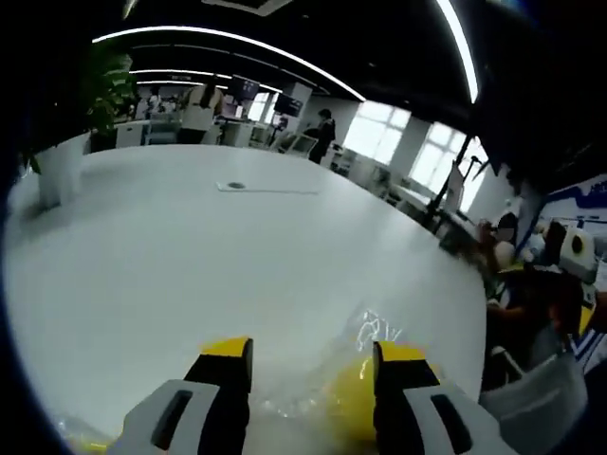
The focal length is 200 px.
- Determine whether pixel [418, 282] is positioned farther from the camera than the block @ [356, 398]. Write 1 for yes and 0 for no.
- 1
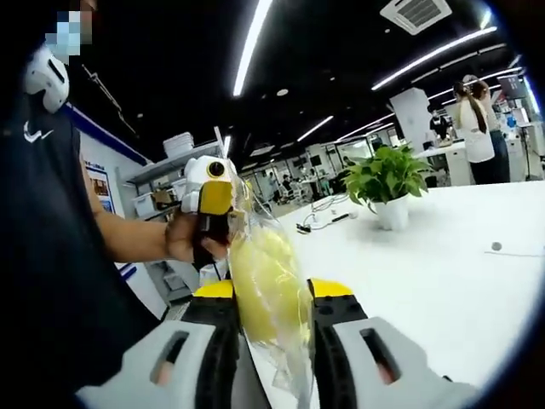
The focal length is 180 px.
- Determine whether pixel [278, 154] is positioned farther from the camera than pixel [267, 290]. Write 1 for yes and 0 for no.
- 1
